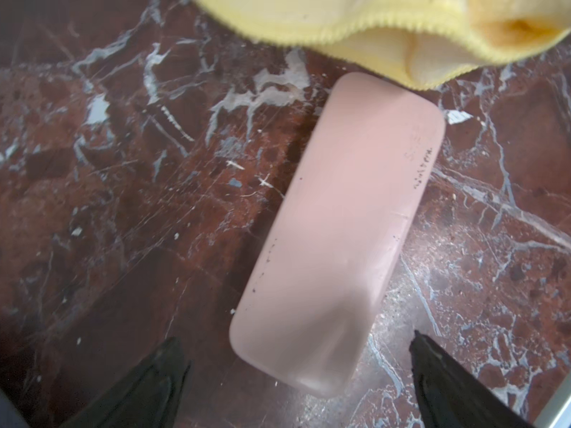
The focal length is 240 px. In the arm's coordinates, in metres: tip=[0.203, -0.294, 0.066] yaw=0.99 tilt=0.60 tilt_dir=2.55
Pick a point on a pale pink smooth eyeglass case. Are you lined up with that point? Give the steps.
Pale pink smooth eyeglass case: at (315, 289)
Going straight down, the gripper lands at: (296, 325)
Offset right in the picture ≈ 0.010 m
Offset up in the picture ≈ 0.017 m
Picture right, in the arm's axes = (cos(yaw), sin(yaw)) = (cos(0.99), sin(0.99)) = (0.549, 0.836)
Picture up, in the arm's axes = (-sin(yaw), cos(yaw)) = (-0.836, 0.549)
Move = offset right × picture right + offset up × picture up = 0.010 × (0.549, 0.836) + 0.017 × (-0.836, 0.549) = (-0.009, 0.018) m
New position = tip + move = (0.203, -0.294) + (-0.009, 0.018) = (0.194, -0.276) m
Distance to move = √((-0.009)² + 0.018²) = 0.02012 m
Lined up (within 0.02 m)? 0.02012 ≥ 0.02, so no
